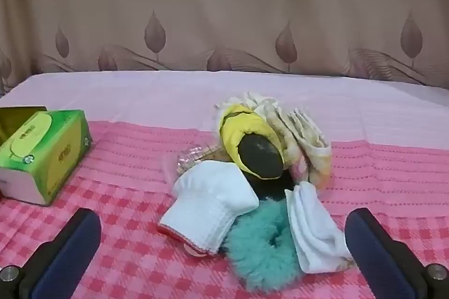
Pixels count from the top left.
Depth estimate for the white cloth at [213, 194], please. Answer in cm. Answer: 24.5 centimeters
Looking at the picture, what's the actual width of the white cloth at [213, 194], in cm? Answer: 8.1 centimeters
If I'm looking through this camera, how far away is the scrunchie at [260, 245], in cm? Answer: 21.8 centimeters
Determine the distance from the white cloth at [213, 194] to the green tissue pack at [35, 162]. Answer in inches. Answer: 8.1 inches
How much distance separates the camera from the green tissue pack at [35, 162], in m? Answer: 0.275 meters
